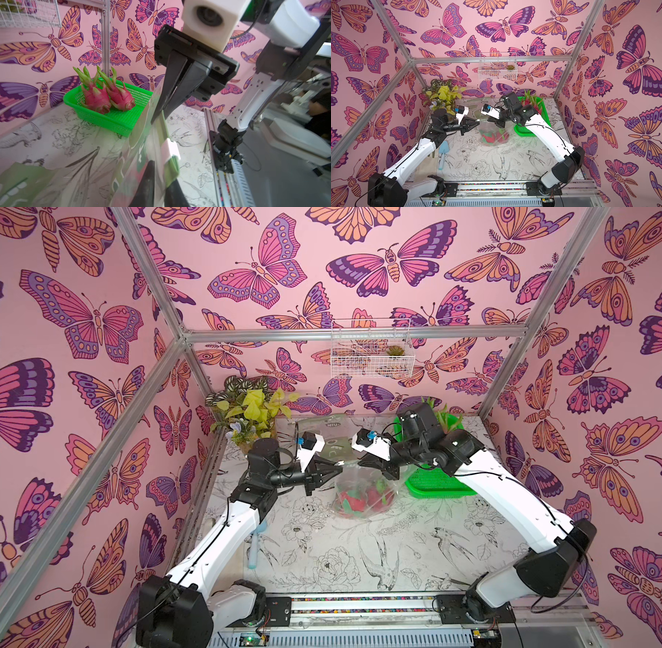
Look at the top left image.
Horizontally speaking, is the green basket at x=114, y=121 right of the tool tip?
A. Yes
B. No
B. No
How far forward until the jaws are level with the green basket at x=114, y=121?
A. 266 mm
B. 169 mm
A. 266 mm
